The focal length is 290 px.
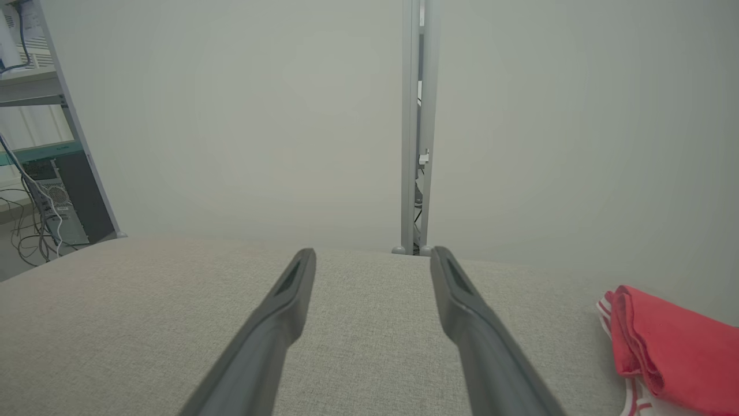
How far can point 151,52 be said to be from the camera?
0.704 metres

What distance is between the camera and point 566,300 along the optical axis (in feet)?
1.091

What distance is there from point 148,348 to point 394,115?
608 millimetres

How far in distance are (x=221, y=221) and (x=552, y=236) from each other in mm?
895

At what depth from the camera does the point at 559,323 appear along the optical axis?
0.295 m

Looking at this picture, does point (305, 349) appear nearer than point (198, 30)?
Yes

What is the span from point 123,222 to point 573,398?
1.215 metres

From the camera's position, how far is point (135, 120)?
30.73 inches

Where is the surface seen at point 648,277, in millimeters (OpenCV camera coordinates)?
(662, 112, 652)

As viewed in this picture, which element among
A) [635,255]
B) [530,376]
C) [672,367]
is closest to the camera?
[530,376]

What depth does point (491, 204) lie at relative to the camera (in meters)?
0.684

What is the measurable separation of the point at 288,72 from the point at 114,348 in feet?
2.068

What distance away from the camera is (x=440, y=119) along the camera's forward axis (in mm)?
646

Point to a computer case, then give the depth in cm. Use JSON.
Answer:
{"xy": [81, 193], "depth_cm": 119.3}

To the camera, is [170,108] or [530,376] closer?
[530,376]

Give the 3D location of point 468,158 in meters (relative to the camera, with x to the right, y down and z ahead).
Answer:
(0.230, -0.165, 0.661)

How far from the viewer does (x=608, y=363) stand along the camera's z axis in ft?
0.813

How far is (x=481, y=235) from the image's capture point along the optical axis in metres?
0.717
